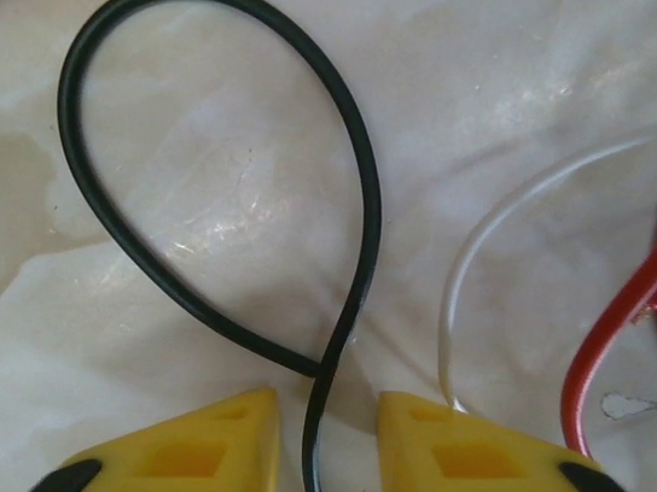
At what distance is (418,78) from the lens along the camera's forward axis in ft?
0.269

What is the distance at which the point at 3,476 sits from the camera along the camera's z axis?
9.9 centimetres

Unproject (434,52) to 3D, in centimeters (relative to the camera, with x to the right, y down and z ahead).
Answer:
(1.8, -3.3, 8.1)

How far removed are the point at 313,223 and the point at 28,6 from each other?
0.062 metres

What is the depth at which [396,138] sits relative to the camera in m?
0.084

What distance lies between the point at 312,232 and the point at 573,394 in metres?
0.059

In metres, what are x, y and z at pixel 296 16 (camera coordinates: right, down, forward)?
(-0.005, -0.039, 0.080)

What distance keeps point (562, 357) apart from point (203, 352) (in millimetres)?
69

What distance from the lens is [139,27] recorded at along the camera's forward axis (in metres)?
0.081

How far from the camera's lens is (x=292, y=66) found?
8.2 cm

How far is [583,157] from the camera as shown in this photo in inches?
3.30

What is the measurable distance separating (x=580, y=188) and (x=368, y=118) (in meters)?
0.040

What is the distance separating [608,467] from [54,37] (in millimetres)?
133

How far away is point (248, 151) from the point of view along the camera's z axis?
0.085 m

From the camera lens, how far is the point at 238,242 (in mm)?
88

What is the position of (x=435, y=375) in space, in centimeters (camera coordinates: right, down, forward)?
(2.1, 2.5, 9.3)

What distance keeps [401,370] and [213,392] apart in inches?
1.47

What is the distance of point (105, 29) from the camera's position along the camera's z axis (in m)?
0.081
